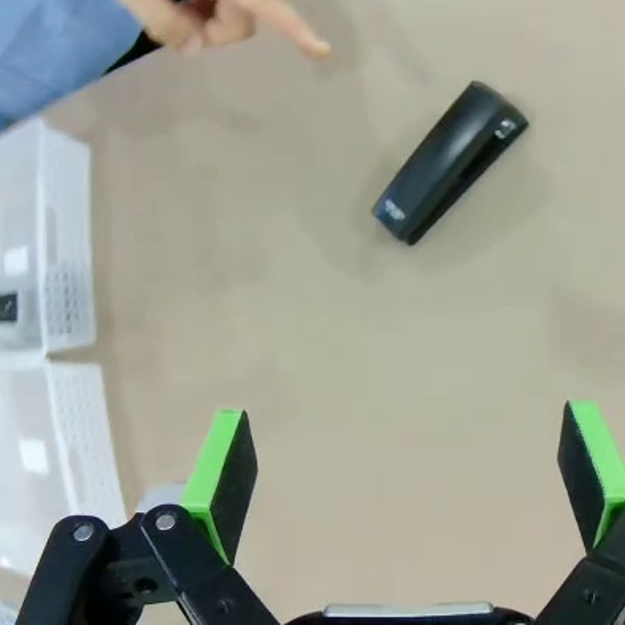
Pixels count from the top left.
Q: please estimate depth for the white basket seen at (5, 216)
A rough figure will do.
A: 22 inches or so.
Q: Give me the longest visible dimension of the black stapler. A rough figure will do.
A: It's about 4 inches long.
Q: Depth to the black stapler, please. A rough figure will do.
A: About 13 inches from the camera.
